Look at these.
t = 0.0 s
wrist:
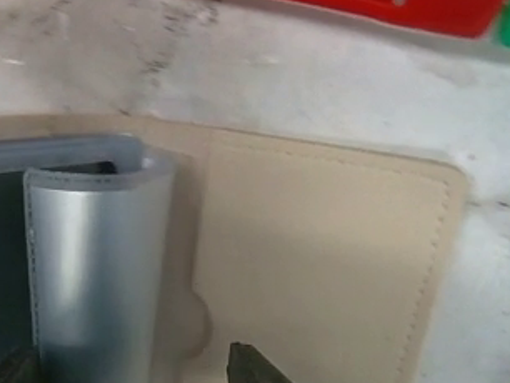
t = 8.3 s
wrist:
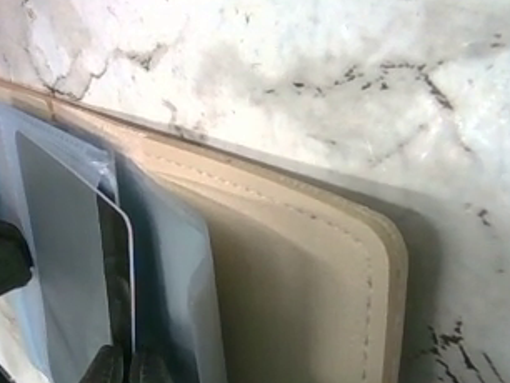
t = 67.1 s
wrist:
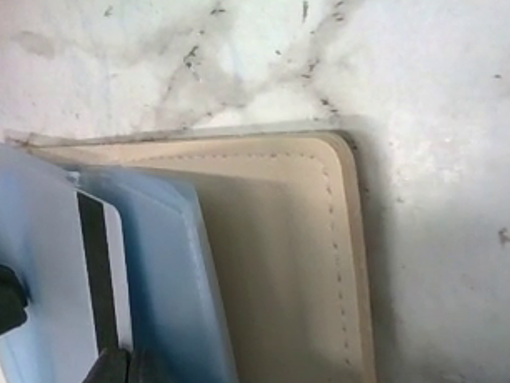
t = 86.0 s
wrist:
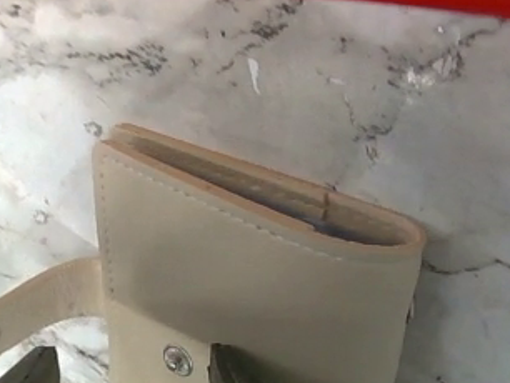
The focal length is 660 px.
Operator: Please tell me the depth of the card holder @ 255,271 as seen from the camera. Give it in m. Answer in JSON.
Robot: {"estimate_m": 0.131}
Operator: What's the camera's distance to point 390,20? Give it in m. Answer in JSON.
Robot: {"estimate_m": 0.112}
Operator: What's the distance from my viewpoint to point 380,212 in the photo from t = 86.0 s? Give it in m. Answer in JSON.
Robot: {"estimate_m": 0.124}
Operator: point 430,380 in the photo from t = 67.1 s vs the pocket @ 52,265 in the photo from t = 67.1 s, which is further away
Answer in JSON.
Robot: {"estimate": "pocket @ 52,265 in the photo from t = 67.1 s"}
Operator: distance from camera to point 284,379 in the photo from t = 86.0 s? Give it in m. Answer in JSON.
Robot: {"estimate_m": 0.136}
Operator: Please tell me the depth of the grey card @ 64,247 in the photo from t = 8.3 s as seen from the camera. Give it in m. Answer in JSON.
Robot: {"estimate_m": 0.160}
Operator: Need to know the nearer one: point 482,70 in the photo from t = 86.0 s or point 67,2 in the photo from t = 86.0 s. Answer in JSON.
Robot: {"estimate": "point 482,70 in the photo from t = 86.0 s"}
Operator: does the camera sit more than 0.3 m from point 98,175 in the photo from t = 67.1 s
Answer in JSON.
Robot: {"estimate": false}
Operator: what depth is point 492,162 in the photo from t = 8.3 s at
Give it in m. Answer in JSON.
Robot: {"estimate_m": 0.076}
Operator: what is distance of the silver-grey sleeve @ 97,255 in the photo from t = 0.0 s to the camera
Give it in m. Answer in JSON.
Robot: {"estimate_m": 0.134}
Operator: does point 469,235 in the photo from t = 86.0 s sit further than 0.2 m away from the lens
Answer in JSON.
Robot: {"estimate": false}
